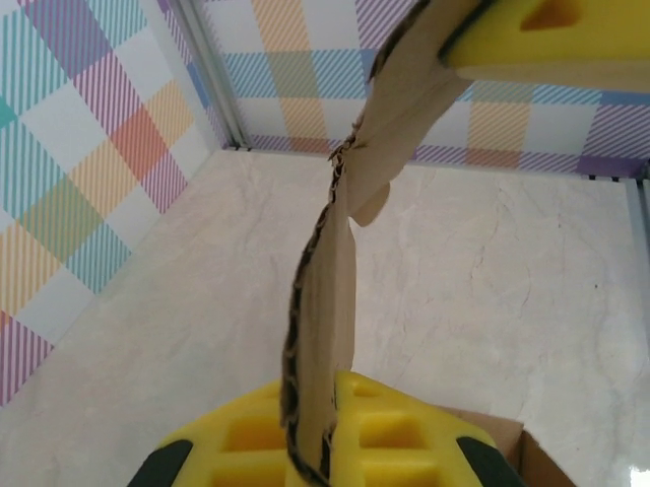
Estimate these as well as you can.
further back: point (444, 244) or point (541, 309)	Point (444, 244)
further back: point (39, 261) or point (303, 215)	Point (303, 215)
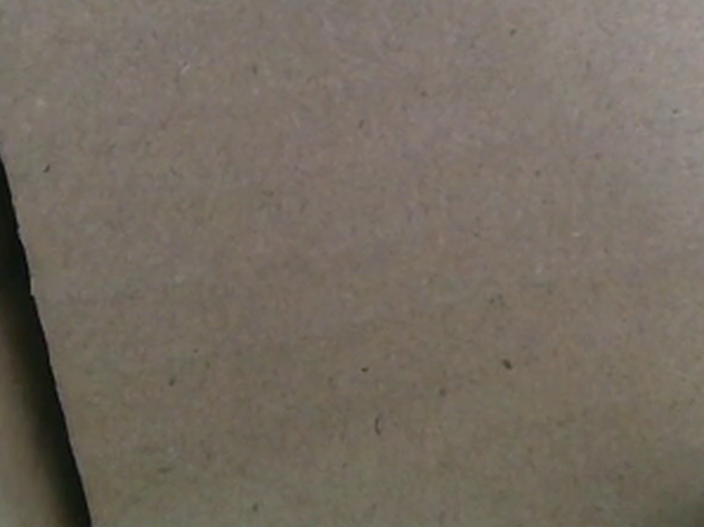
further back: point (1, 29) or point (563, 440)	Point (563, 440)
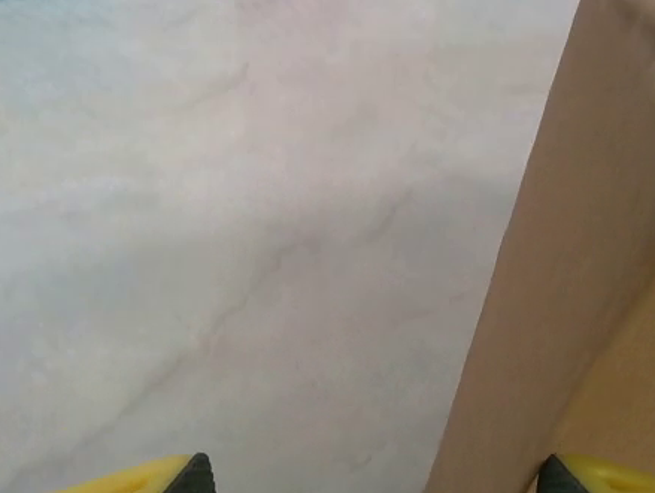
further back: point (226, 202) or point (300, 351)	Point (226, 202)
